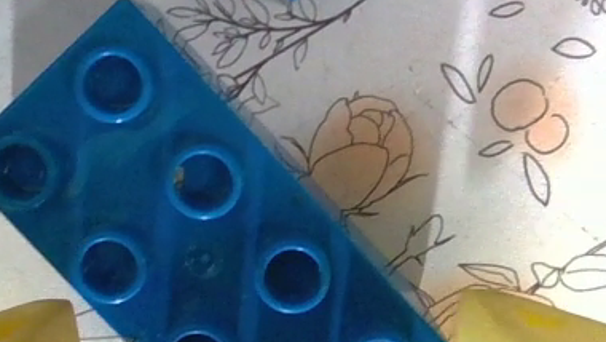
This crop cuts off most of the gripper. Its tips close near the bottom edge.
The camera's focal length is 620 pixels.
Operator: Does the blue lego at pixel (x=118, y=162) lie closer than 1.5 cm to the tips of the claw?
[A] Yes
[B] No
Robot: [B]
